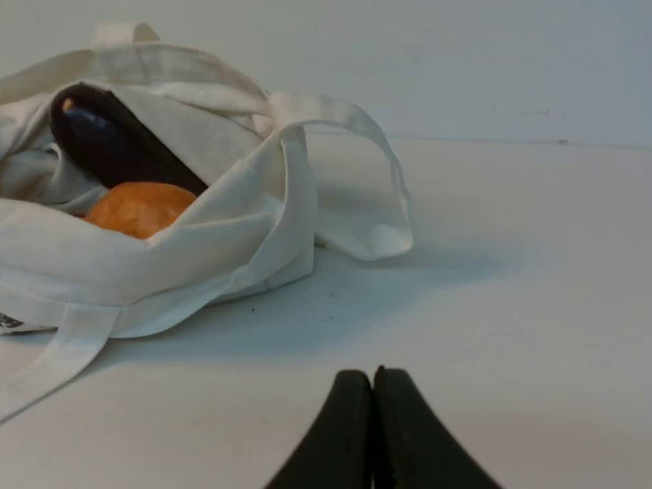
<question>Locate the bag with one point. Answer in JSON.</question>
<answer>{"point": [108, 258]}</answer>
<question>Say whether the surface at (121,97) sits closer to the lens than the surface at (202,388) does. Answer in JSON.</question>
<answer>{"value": false}</answer>
